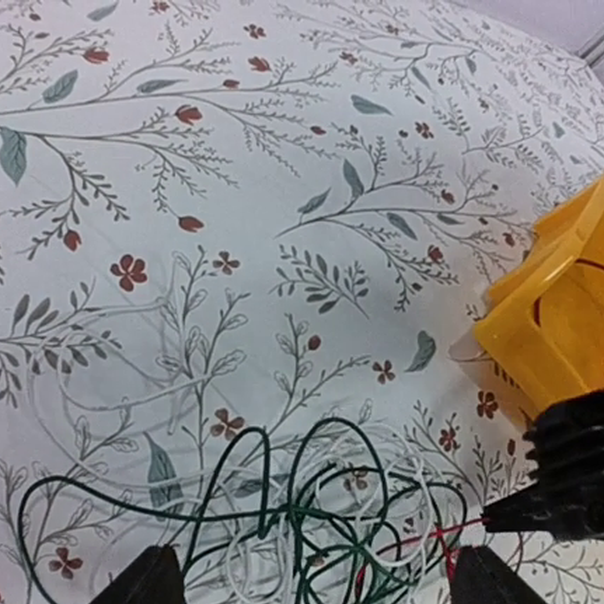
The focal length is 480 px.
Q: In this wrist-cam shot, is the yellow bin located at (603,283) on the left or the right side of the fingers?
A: right
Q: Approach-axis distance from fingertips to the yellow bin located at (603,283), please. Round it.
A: roughly 10 in
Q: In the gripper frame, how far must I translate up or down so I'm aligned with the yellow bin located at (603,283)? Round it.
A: 1 in down
